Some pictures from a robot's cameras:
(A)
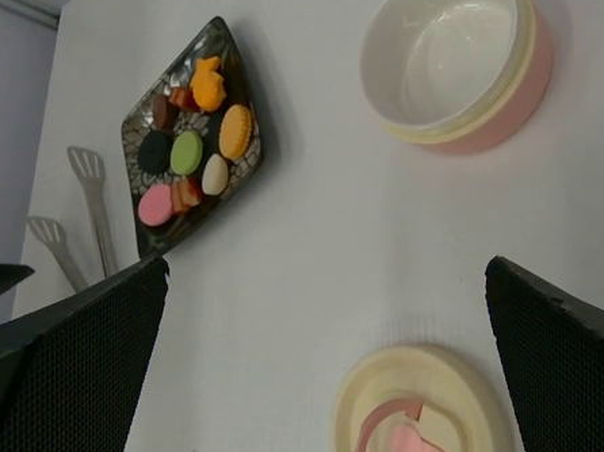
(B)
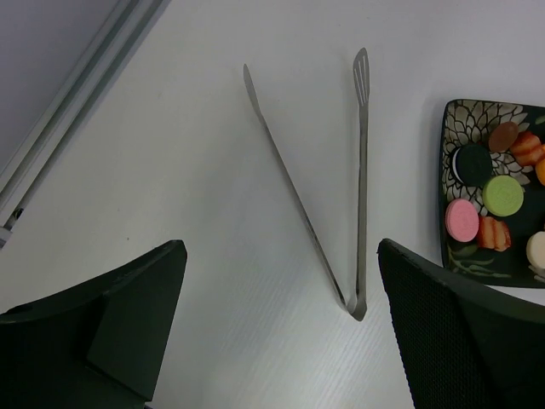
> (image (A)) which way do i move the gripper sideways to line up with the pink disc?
left
